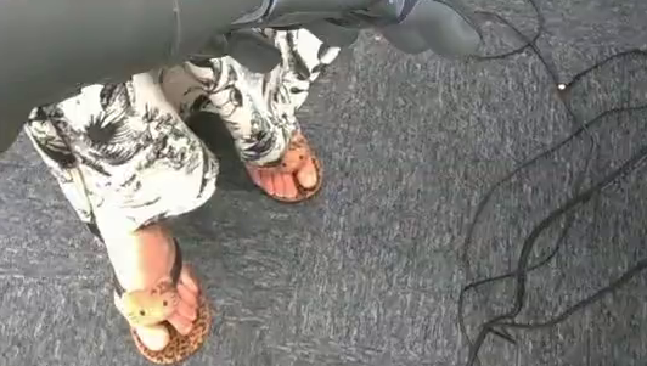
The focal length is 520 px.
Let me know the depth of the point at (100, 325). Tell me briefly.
From the lens, the point at (100, 325) is about 73 centimeters away.
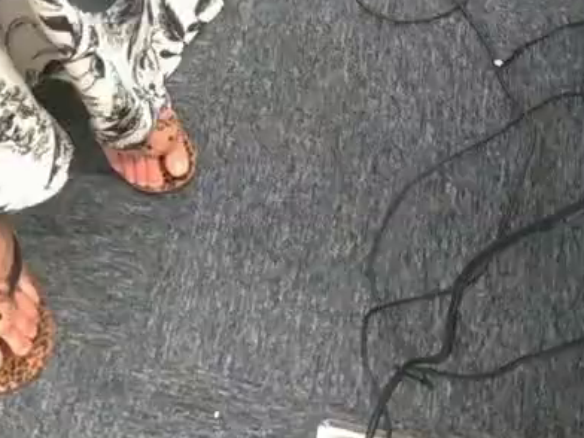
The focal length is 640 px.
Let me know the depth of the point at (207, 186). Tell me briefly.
From the lens, the point at (207, 186) is about 73 centimeters away.
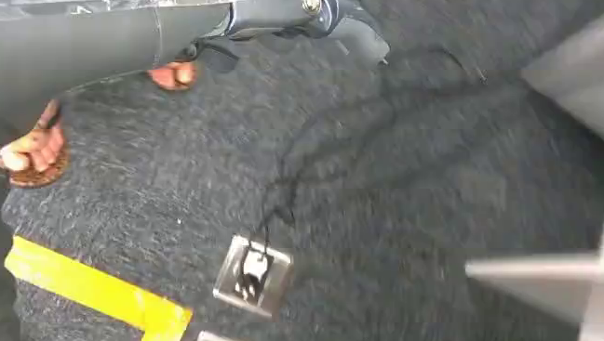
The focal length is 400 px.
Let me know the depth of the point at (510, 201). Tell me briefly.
From the lens, the point at (510, 201) is about 81 centimeters away.
